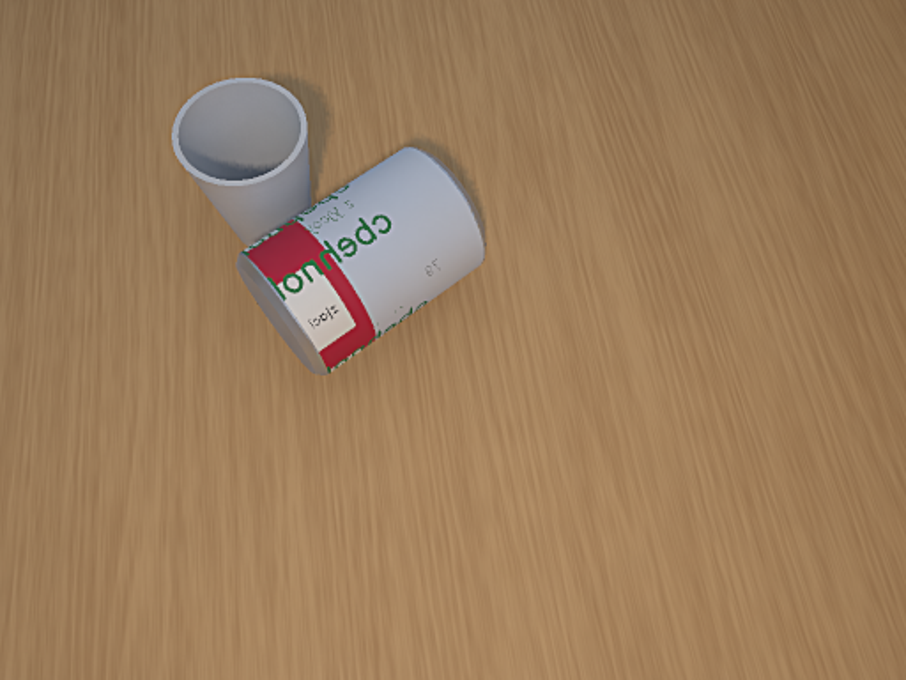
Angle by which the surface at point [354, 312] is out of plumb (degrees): 35
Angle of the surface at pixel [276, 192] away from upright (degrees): 7
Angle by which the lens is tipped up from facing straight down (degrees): 23
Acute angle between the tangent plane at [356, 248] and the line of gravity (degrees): 74
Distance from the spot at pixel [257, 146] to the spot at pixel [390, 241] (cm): 11.6
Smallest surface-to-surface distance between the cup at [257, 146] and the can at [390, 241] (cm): 0.9
